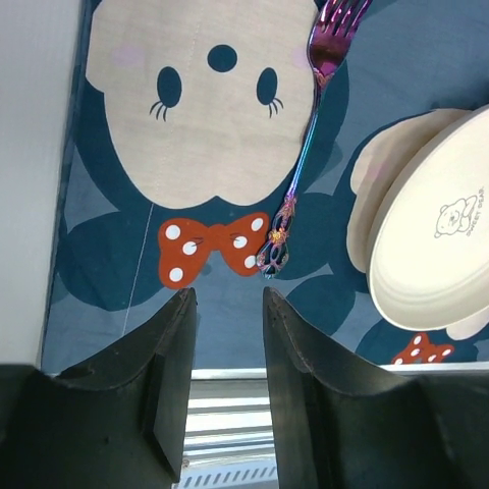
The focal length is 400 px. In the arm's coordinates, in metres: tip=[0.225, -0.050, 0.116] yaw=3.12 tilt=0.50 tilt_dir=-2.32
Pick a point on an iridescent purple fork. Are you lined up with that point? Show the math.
Iridescent purple fork: at (338, 17)
Where the gripper would land: (170, 200)
Gap right in the picture ≈ 0.098 m
Gap up in the picture ≈ 0.092 m
Picture right, in the arm's axes = (cos(yaw), sin(yaw)) = (cos(3.12), sin(3.12)) = (-1.000, 0.022)
Picture up, in the arm's axes = (-sin(yaw), cos(yaw)) = (-0.022, -1.000)
Move = gap right * picture right + gap up * picture up = 0.098 * (-1.000, 0.022) + 0.092 * (-0.022, -1.000) = (-0.100, -0.090) m
Goal = tip + move = (0.225, -0.050) + (-0.100, -0.090) = (0.125, -0.140) m
Distance to move = sqrt((-0.100)^2 + (-0.090)^2) = 0.135 m
Lined up (within 0.02 m)? 0.135 >= 0.02, so no
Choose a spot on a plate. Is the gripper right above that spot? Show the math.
Plate: at (458, 234)
Where the gripper would land: (170, 200)
Gap right in the picture ≈ 0.238 m
Gap up in the picture ≈ -0.066 m
Picture right, in the arm's axes = (cos(yaw), sin(yaw)) = (cos(3.12), sin(3.12)) = (-1.000, 0.022)
Picture up, in the arm's axes = (-sin(yaw), cos(yaw)) = (-0.022, -1.000)
Move = gap right * picture right + gap up * picture up = 0.238 * (-1.000, 0.022) + (-0.066) * (-0.022, -1.000) = (-0.237, 0.071) m
Goal = tip + move = (0.225, -0.050) + (-0.237, 0.071) = (-0.012, 0.021) m
Distance to move = sqrt((-0.237)^2 + 0.071^2) = 0.247 m
Lined up (within 0.02 m)? 0.247 >= 0.02, so no
